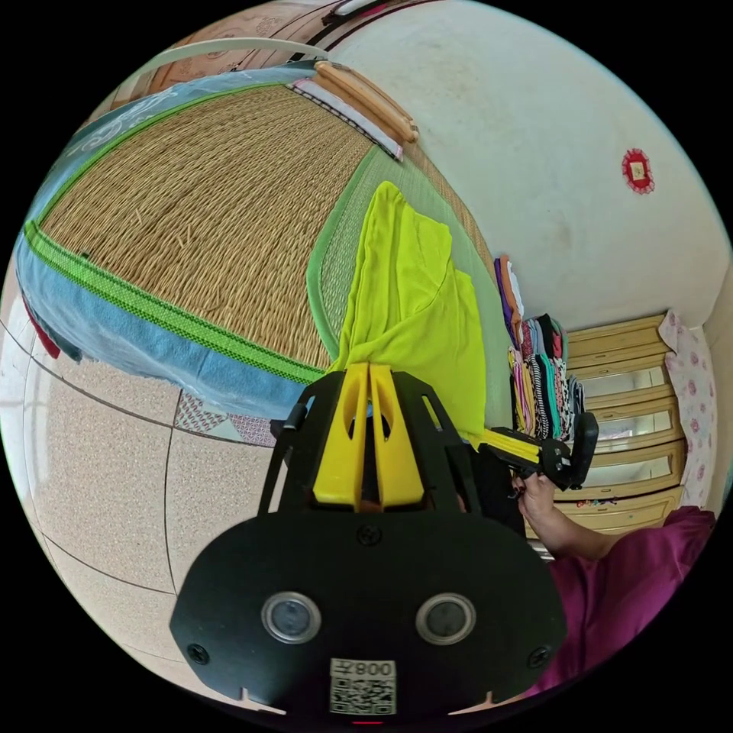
Relative to the camera, point <277, 227> sits at a depth of 22.5cm.
Relative to the camera, point <404, 234> sits at a depth of 37.9cm.
Relative to the camera, point <545, 284> sits at a depth of 148.1cm.
Relative to the camera, point <288, 209> sits at a depth of 23.8cm.
Relative to the camera, point <388, 180> sits at a depth of 46.4cm.
Relative to the camera, point <429, 259> sits at a depth of 42.0cm.
Point <509, 408> has a depth from the camera of 103.3cm.
